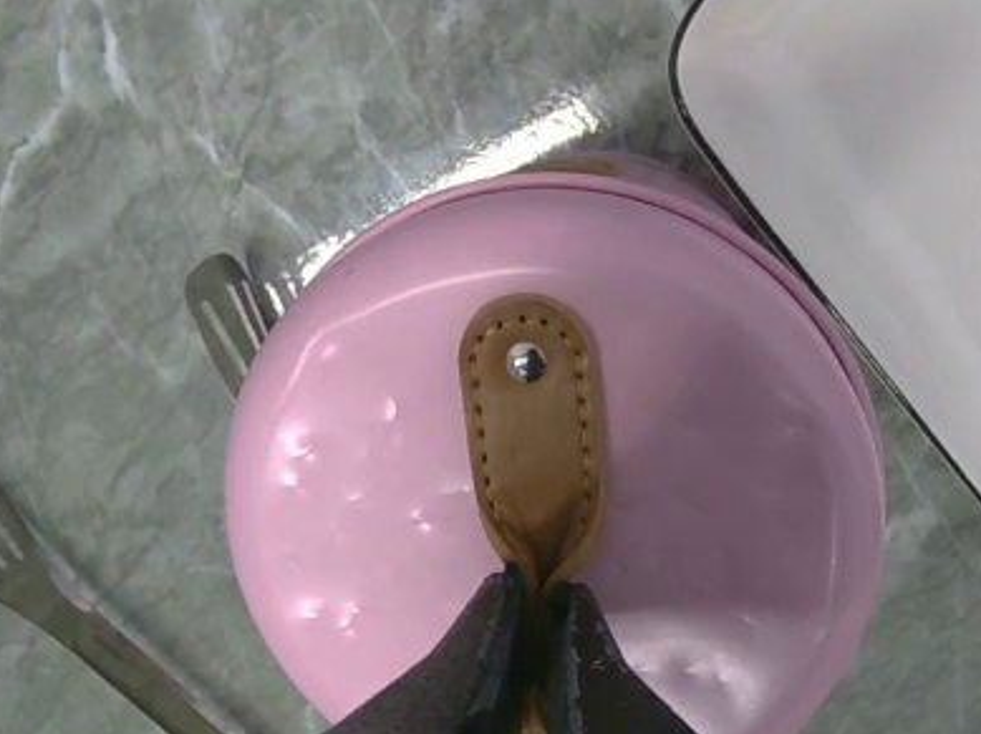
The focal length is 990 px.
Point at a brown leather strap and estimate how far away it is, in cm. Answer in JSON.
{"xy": [530, 440], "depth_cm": 14.3}
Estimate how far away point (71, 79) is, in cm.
28.5
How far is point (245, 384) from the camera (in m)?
0.150
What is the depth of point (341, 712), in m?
0.162
